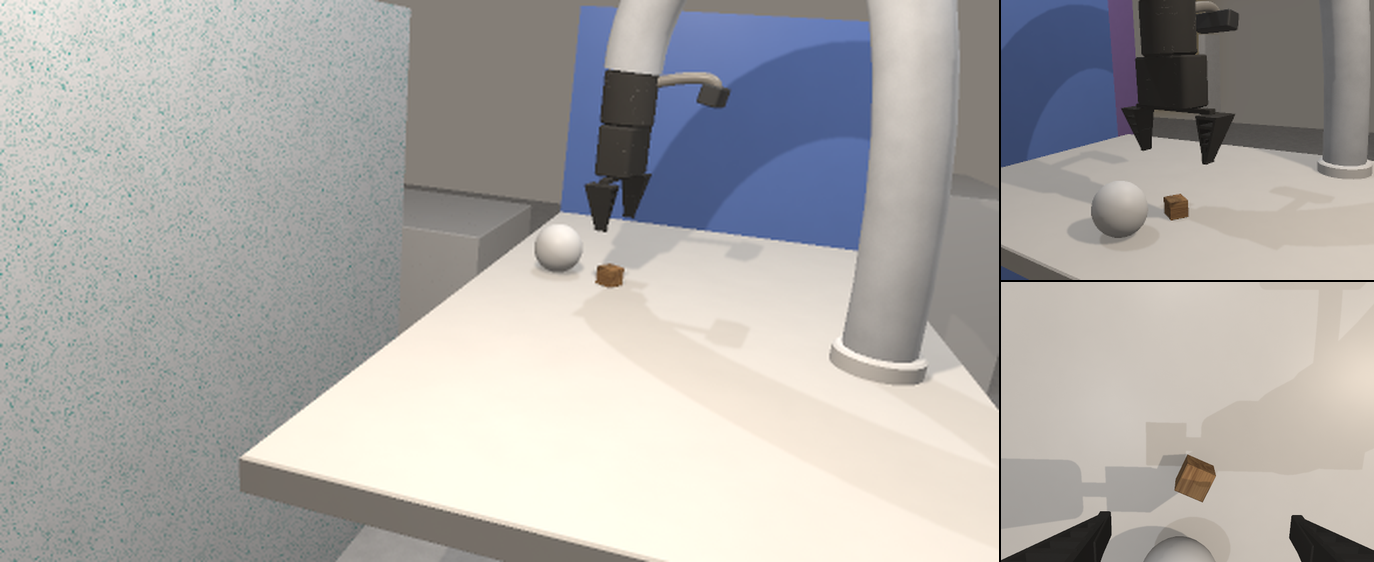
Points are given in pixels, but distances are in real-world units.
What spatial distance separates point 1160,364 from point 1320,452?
0.158 metres

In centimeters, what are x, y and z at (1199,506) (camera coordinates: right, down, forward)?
(1.1, 7.6, 26.1)

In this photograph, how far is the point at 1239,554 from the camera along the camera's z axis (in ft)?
0.890

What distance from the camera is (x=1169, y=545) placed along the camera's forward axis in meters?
0.232

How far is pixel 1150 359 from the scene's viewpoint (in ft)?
0.770

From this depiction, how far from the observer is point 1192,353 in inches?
9.21

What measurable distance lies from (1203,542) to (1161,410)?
5.10 inches

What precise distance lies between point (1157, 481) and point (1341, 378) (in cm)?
17.9

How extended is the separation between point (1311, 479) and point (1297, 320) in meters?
0.137

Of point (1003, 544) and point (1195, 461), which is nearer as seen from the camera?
point (1195, 461)

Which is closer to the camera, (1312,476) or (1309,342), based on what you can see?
(1309,342)

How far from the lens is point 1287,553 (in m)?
0.271

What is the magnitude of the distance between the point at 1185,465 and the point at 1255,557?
121 mm

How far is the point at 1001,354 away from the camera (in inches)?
9.23

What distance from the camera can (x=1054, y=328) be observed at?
230mm

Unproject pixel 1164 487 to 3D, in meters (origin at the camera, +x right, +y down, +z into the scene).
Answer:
(-0.021, 0.059, 0.258)

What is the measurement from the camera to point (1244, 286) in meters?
0.223

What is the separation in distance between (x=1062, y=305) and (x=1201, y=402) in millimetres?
135

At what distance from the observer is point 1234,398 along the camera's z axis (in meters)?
0.241

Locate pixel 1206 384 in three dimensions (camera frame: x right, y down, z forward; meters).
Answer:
(0.016, -0.031, 0.239)
